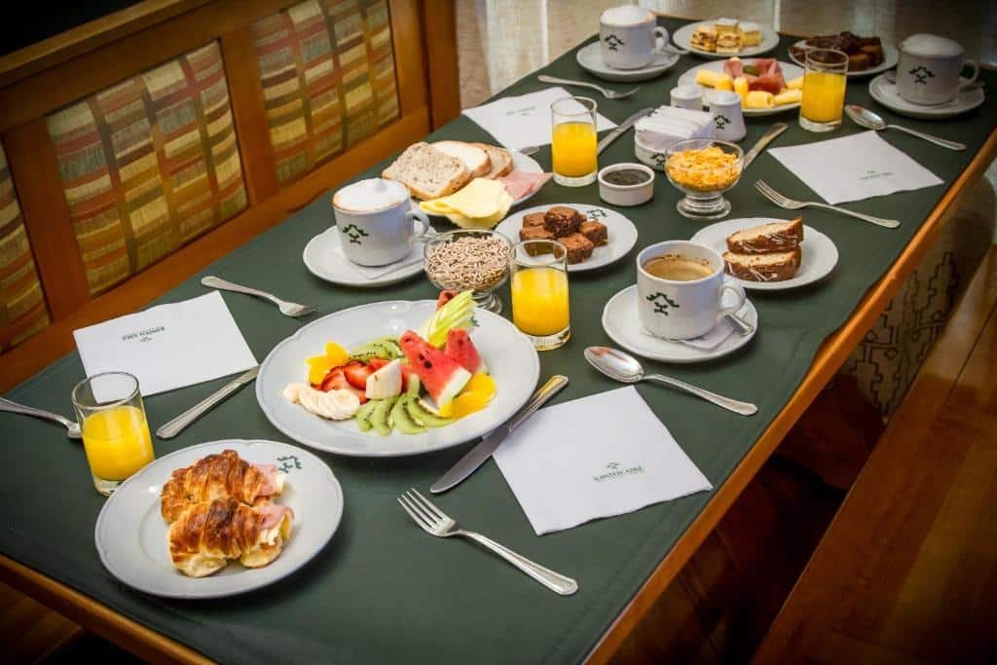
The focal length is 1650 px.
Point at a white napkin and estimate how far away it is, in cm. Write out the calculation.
Location: (595, 461)
Edge pixels: (499, 467), (685, 454)
Apparent span = √((685 - 499)² + (467 - 454)²) = 186 px
Real span ≈ 17.1 cm
Distance = focal length × real span / apparent span = 1650 × 17.1 / 186 = 151.7 cm
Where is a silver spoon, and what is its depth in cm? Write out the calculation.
Location: (635, 374)
Edge pixels: (585, 354), (756, 412)
Apparent span = √((756 - 585)² + (412 - 354)²) = 181 px
Real span ≈ 17.9 cm
Distance = focal length × real span / apparent span = 1650 × 17.9 / 181 = 163.2 cm
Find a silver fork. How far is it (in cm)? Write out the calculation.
Location: (452, 528)
Edge pixels: (398, 498), (577, 589)
Apparent span = √((577 - 398)² + (589 - 498)²) = 201 px
Real span ≈ 17.7 cm
Distance = focal length × real span / apparent span = 1650 × 17.7 / 201 = 145.3 cm
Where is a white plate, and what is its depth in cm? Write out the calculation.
Location: (376, 324)
Edge pixels: (256, 387), (539, 368)
Apparent span = √((539 - 256)² + (387 - 368)²) = 284 px
Real span ≈ 27.8 cm
Distance = focal length × real span / apparent span = 1650 × 27.8 / 284 = 161.5 cm
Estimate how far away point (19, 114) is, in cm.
223.3
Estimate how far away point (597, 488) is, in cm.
149.0
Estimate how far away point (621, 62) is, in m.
2.309
